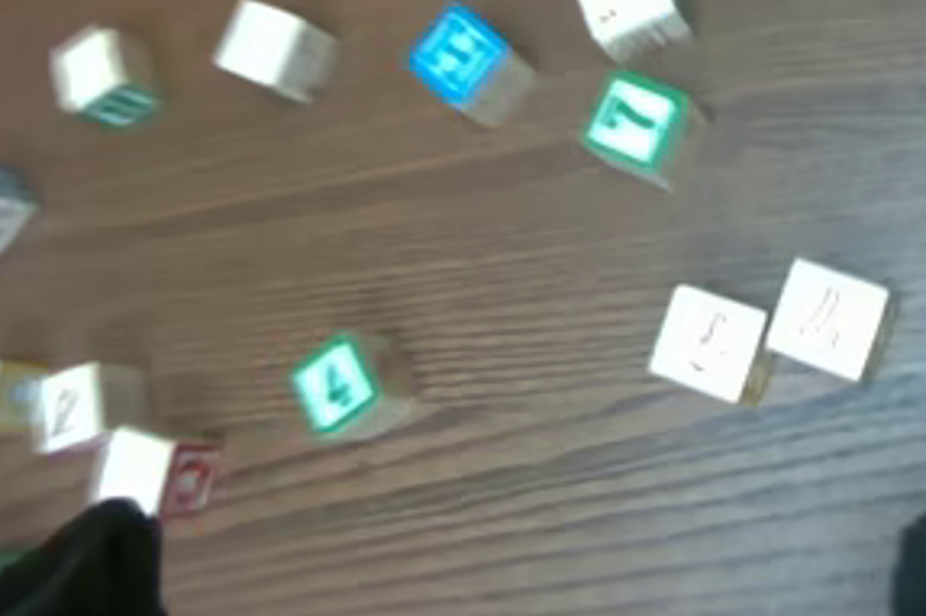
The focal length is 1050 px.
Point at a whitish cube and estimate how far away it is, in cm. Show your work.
Location: (834, 304)
Edge pixels: (777, 302), (878, 338)
Size in the image = √((878 - 777)² + (338 - 302)²) = 107 px
Physical size ≈ 3.1 cm
Distance = focal length × physical size / size in the image = 1050 × 3.1 / 107 = 30.4 cm
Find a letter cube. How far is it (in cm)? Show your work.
Location: (469, 69)
Edge pixels: (432, 30), (512, 110)
Size in the image = √((512 - 432)² + (110 - 30)²) = 113 px
Physical size ≈ 4.2 cm
Distance = focal length × physical size / size in the image = 1050 × 4.2 / 113 = 39.0 cm
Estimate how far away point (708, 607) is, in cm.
33.8
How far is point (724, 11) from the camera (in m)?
0.383
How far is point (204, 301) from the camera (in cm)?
44.3
